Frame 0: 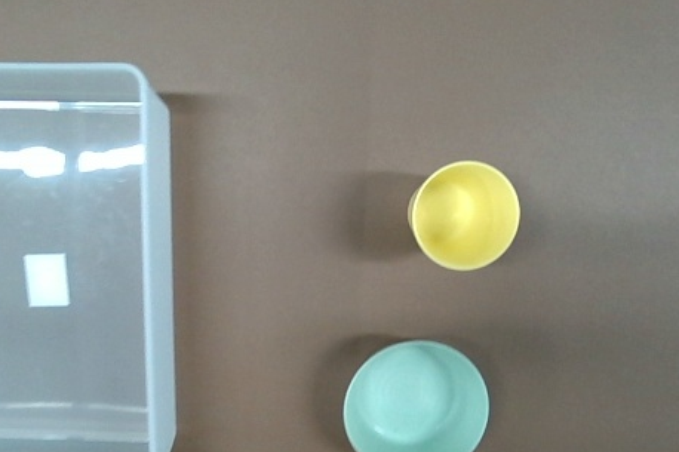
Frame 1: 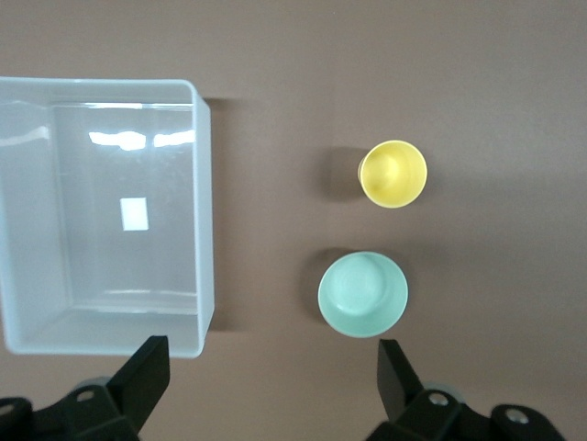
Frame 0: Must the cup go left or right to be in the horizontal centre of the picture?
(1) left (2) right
(1)
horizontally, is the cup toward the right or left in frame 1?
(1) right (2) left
(1)
